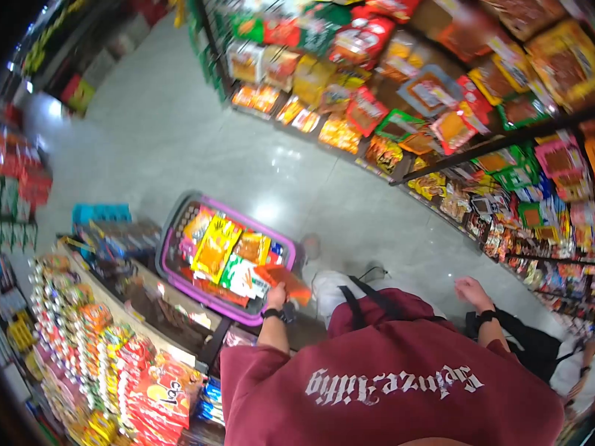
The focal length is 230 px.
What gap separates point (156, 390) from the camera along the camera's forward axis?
0.39 metres

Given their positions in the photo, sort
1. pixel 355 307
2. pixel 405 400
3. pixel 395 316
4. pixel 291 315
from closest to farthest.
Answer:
1. pixel 405 400
2. pixel 395 316
3. pixel 355 307
4. pixel 291 315

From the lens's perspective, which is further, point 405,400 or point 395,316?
point 395,316

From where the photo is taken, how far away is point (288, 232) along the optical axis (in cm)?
136.5

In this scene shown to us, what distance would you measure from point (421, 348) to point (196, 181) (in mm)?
1409

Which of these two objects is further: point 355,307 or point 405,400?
point 355,307

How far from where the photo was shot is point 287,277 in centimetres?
83.4

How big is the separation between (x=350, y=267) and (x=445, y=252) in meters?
0.72

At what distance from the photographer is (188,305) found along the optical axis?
838 mm

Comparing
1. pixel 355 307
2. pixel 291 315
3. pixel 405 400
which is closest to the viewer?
pixel 405 400

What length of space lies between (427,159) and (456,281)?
2.881ft

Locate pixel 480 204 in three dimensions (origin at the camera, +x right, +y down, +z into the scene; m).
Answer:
(1.107, -0.117, 1.055)

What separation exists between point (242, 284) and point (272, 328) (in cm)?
54.2

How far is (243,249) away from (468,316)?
940 millimetres

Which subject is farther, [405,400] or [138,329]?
[138,329]

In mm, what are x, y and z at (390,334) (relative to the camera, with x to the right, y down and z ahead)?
(157, 194, 338)

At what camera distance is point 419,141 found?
3.429ft

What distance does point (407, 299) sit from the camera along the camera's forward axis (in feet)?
1.73

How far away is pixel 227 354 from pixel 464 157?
1073mm

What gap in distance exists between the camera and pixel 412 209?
1378mm

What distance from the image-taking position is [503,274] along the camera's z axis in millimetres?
1295

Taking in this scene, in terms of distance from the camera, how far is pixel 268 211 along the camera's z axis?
1.37 meters

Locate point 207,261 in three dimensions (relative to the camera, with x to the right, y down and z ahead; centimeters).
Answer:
(-42.2, 18.0, 100.3)
